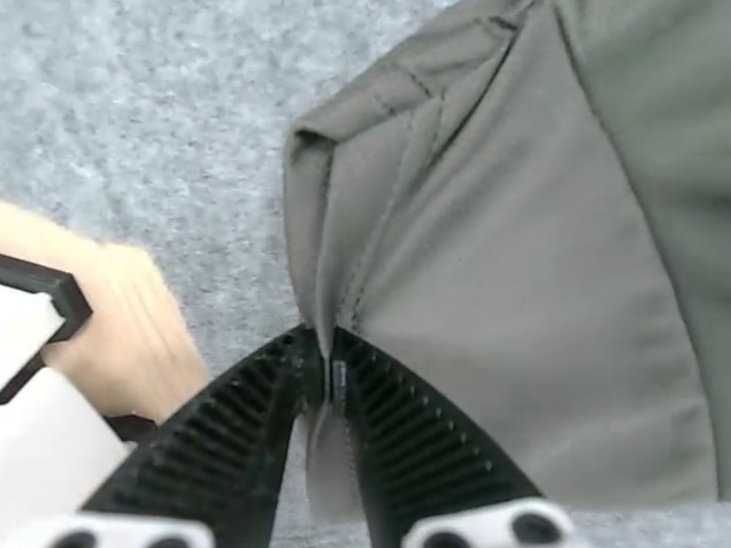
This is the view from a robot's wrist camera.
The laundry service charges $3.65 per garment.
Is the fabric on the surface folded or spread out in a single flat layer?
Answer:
The fabric is folded.
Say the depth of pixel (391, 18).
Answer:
0.116m
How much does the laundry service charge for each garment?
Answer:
It charges $3.65 per garment.
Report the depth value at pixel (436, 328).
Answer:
0.142m
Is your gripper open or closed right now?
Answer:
My gripper is closed, with its fingers pinched together.
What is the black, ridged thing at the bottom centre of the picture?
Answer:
Your gripper's fingers
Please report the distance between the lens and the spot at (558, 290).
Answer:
0.138m
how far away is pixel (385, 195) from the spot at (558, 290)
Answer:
0.048m
